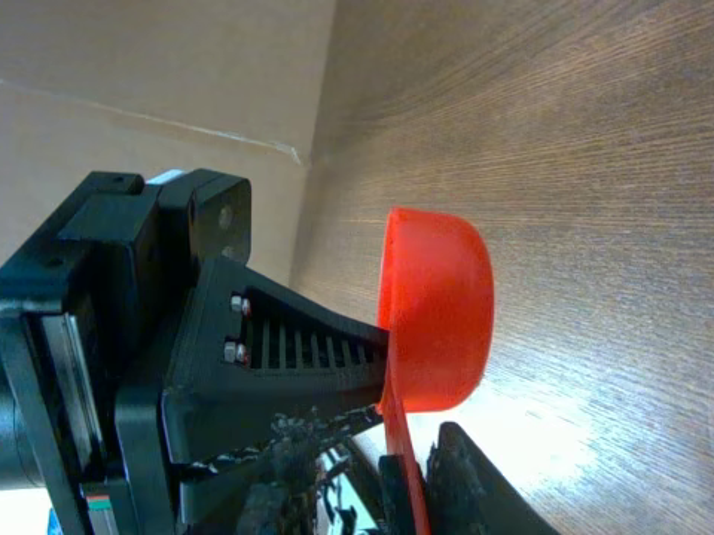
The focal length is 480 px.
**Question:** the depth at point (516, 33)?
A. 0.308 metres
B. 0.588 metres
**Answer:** A

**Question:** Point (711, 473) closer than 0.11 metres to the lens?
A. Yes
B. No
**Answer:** B

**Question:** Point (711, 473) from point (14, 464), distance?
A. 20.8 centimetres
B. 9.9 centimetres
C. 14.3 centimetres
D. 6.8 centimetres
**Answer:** A

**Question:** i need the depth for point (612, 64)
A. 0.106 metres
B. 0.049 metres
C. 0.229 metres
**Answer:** C

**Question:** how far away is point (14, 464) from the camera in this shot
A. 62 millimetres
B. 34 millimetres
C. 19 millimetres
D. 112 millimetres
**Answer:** D

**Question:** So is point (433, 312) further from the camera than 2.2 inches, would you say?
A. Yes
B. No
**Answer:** A

